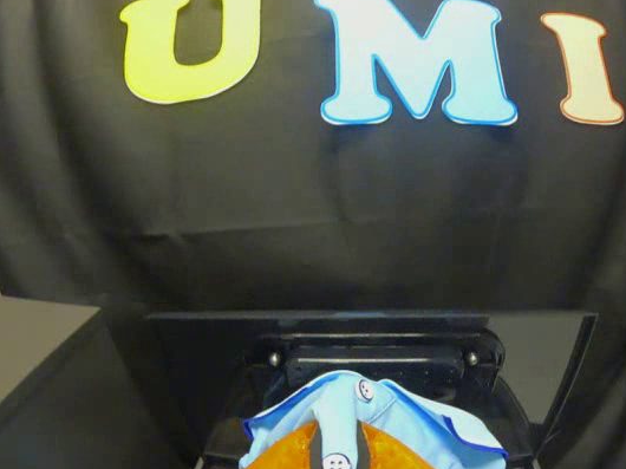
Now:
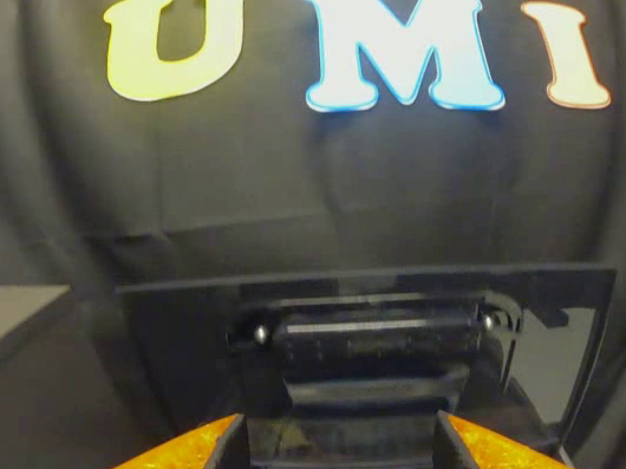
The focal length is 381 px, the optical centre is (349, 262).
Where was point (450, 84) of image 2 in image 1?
[464, 99]
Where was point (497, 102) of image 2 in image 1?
[510, 117]
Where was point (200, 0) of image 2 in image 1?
[217, 2]
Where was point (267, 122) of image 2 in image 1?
[282, 131]
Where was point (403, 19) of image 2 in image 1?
[420, 31]
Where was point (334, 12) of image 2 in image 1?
[352, 22]
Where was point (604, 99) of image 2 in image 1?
[617, 116]
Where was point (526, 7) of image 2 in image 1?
[546, 19]
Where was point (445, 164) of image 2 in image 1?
[454, 178]
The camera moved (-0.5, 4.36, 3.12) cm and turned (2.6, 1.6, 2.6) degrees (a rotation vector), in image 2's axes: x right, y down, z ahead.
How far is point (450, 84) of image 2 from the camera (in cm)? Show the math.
Match in image 1: (464, 99)
Lens distortion: too large to triangulate
Depth by eye: about 56.7 cm
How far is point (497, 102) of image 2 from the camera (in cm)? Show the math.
Match in image 1: (510, 117)
Lens distortion: too large to triangulate
Depth by eye: about 58.4 cm
